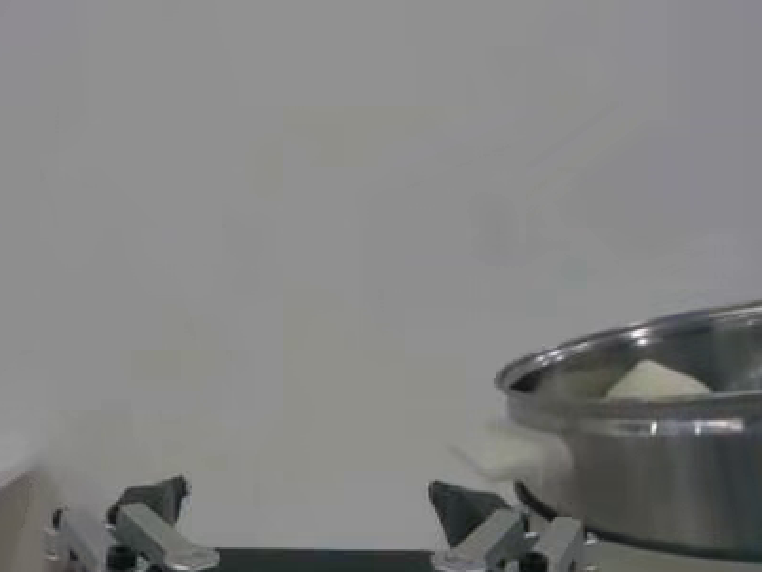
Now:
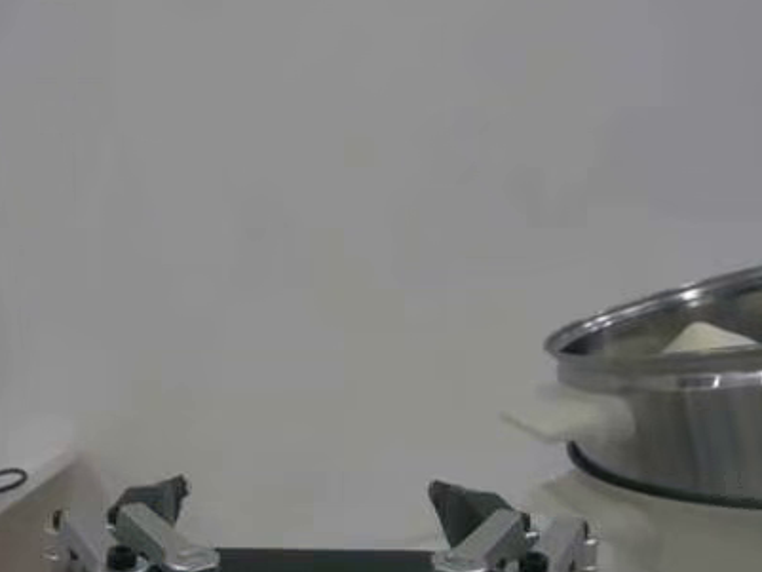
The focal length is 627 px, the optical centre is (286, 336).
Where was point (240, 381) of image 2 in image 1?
[203, 395]
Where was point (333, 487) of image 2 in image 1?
[291, 505]
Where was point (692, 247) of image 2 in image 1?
[650, 284]
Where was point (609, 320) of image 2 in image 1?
[560, 354]
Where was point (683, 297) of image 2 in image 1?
[632, 335]
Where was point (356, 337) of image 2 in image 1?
[320, 356]
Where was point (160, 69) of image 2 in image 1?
[137, 80]
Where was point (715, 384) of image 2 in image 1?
[652, 431]
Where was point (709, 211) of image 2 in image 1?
[668, 250]
